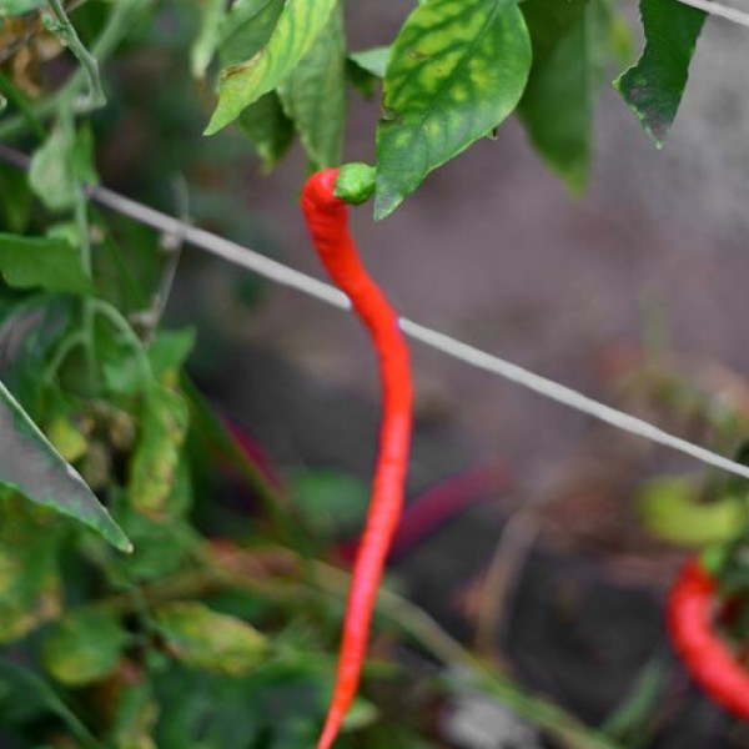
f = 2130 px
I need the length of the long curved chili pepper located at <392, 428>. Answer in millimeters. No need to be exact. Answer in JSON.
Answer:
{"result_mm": 199}
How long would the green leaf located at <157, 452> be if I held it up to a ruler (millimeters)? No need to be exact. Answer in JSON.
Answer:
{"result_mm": 46}
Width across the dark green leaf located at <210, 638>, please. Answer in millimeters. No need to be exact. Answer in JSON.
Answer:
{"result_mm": 22}
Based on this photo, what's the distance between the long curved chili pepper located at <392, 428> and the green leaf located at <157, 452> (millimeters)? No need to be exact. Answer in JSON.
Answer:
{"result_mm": 86}
